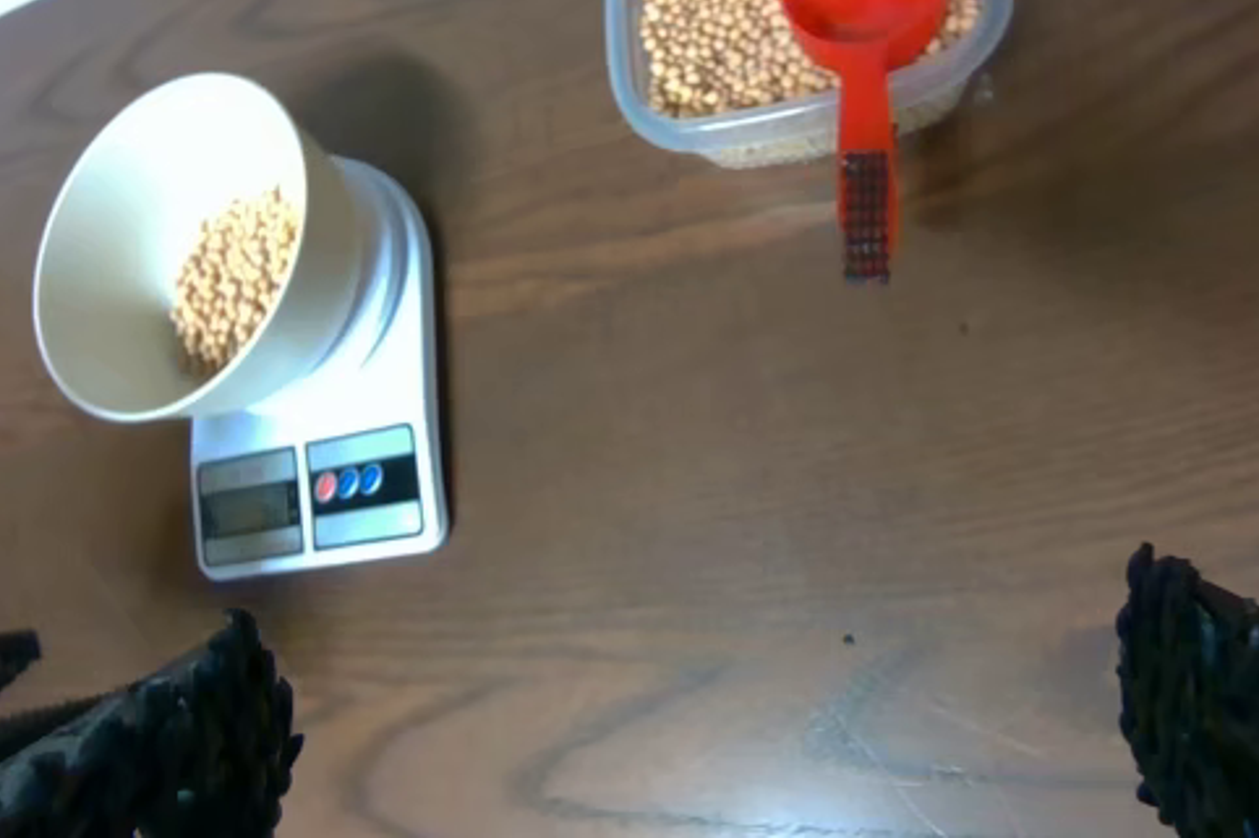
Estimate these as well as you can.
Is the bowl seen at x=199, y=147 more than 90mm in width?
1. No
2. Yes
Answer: 2
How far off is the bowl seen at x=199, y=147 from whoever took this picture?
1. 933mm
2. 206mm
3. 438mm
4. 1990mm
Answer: 3
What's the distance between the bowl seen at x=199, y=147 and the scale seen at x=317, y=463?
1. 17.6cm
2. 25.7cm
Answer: 1
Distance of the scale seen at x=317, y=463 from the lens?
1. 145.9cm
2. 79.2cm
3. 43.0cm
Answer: 3
